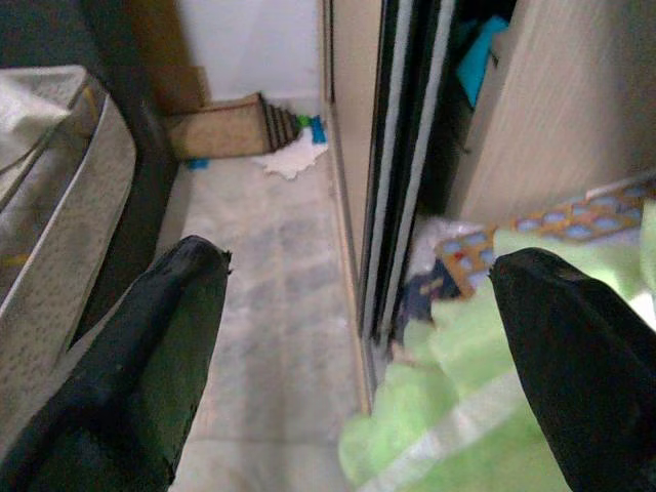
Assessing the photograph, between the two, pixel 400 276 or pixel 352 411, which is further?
pixel 352 411

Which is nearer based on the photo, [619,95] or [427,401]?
[427,401]

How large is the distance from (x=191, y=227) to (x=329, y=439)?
0.627m

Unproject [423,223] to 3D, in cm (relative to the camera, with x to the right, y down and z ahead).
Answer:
(14.1, -2.7, 60.0)

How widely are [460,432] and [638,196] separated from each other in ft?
1.418

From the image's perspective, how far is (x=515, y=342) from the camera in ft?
0.309

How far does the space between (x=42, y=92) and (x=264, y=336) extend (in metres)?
0.633

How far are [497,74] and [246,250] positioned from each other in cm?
71.1

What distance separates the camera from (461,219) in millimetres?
626

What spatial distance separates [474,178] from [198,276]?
0.549 m

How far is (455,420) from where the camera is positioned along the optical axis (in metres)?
0.356

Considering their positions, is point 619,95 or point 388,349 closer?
point 619,95

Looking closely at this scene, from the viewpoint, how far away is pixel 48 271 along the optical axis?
2.061 ft

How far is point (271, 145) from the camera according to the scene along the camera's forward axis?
48.65 inches

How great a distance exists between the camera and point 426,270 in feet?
2.015

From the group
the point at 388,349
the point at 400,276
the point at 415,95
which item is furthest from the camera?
the point at 388,349

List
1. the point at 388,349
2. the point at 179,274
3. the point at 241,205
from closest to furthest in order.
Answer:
the point at 179,274, the point at 388,349, the point at 241,205

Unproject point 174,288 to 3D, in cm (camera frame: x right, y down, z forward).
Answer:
(-2.6, 0.8, 7.2)

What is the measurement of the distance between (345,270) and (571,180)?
18.52 inches

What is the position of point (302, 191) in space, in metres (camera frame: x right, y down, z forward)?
(-0.065, -0.145, 1.165)

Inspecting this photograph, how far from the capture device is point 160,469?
6.7 centimetres

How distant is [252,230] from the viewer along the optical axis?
1.072 metres

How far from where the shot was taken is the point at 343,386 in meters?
0.810
